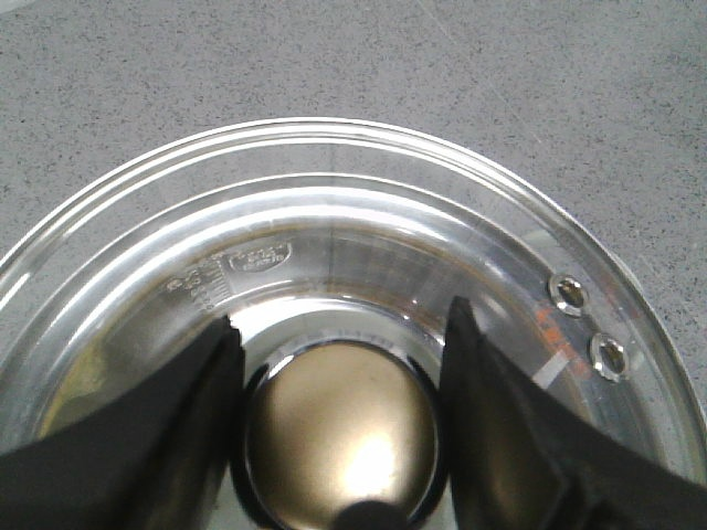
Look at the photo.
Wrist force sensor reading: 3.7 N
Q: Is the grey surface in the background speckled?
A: Yes, the grey surface is covered in small dark specks.
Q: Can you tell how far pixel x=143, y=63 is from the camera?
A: Seen from the camera, pixel x=143, y=63 lies at a depth of 43.3 centimetres.
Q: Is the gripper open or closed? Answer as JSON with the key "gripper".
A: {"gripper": "open"}
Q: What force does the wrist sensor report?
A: The wrist sensor reports a force of 3.7 N.
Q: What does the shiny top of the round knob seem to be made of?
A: Shiny metal
